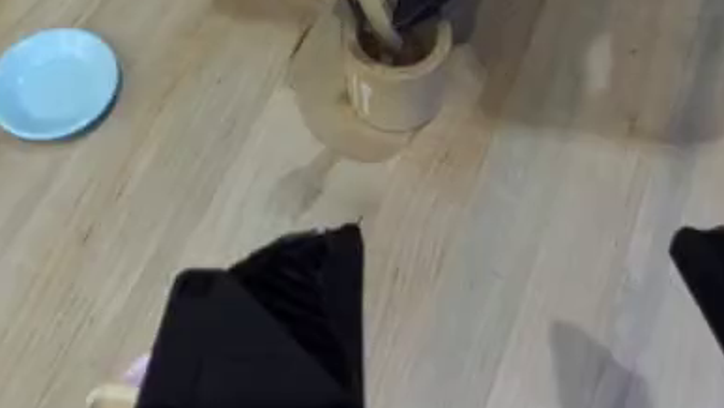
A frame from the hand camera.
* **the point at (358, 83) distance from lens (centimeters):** 38
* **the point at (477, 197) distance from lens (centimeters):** 39
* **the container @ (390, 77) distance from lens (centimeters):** 36
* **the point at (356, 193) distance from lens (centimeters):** 39
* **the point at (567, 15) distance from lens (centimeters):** 44
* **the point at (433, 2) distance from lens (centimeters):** 34
